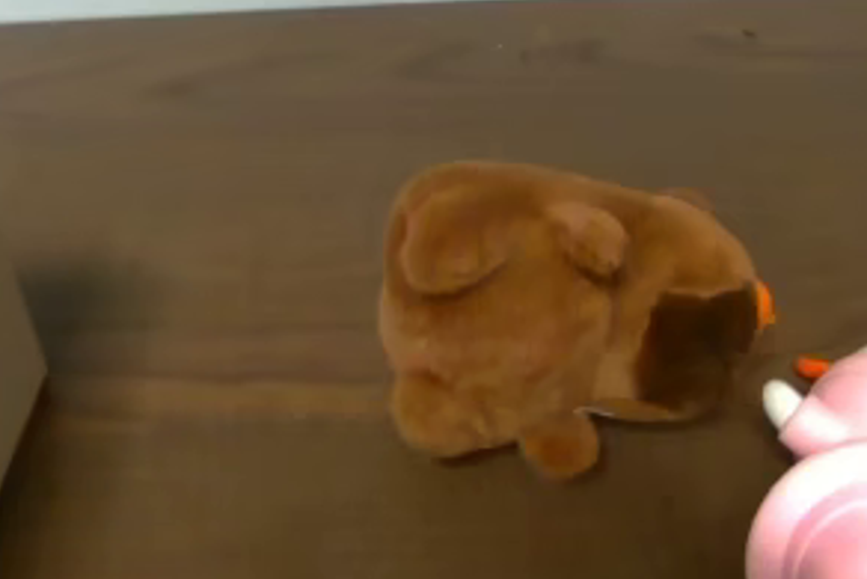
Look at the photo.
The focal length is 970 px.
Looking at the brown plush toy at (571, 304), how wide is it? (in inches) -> That'd be about 4.2 inches.
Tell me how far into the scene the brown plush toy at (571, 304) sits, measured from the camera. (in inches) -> About 10.8 inches from the camera.
